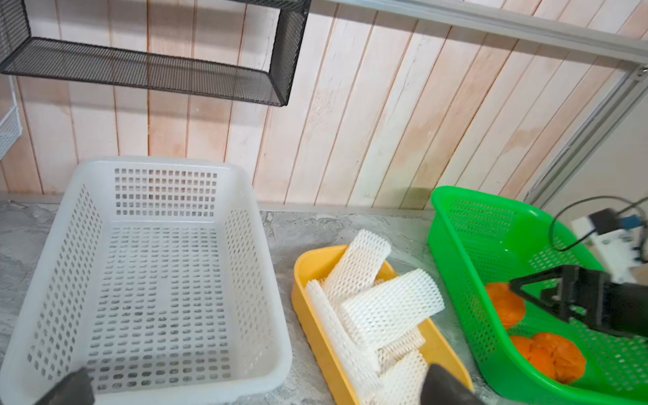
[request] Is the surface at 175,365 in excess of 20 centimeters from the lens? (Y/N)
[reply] Y
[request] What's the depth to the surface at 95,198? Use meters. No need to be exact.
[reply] Depth: 0.44 meters.
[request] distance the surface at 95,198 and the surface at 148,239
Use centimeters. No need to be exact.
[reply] Looks like 10 centimeters.
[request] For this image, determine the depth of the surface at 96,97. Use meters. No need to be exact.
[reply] The depth is 0.46 meters.
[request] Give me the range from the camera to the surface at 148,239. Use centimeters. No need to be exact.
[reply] I'd say 50 centimeters.
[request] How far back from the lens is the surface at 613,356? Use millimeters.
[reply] Close to 607 millimeters.
